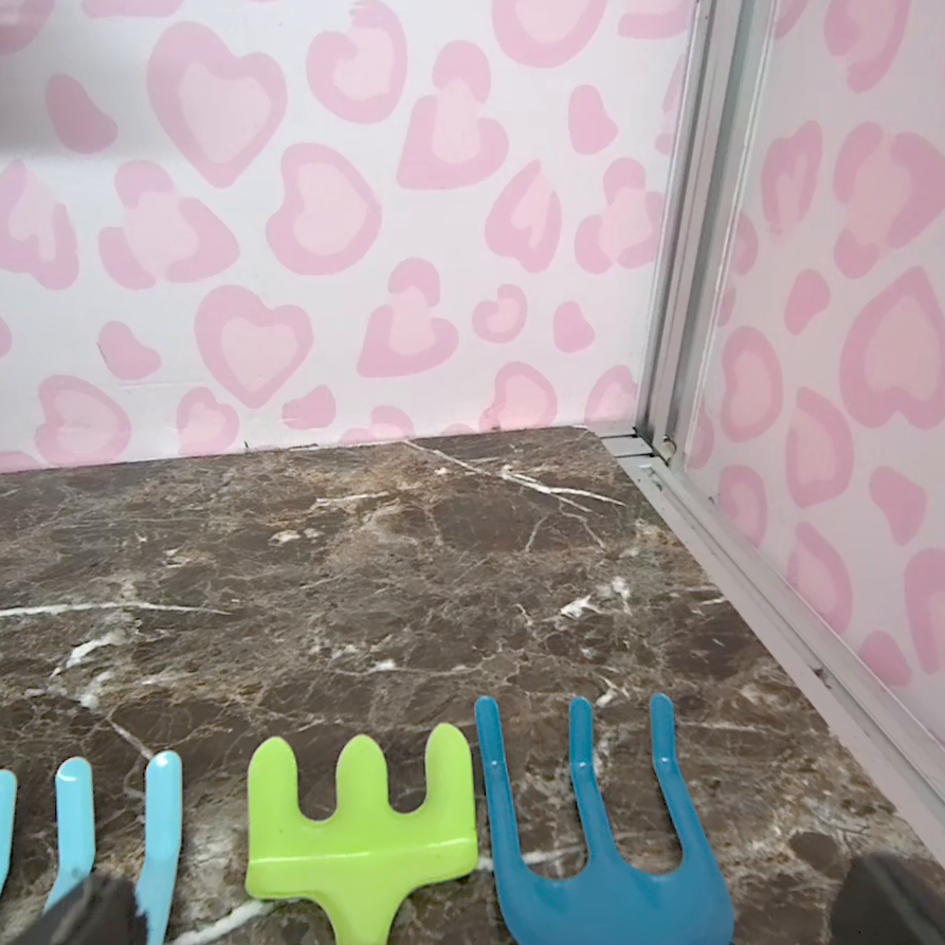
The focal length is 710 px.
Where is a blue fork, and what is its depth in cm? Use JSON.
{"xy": [630, 929], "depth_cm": 20.7}
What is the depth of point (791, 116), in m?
0.413
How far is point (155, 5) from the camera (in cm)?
37.9
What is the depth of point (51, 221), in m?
0.413
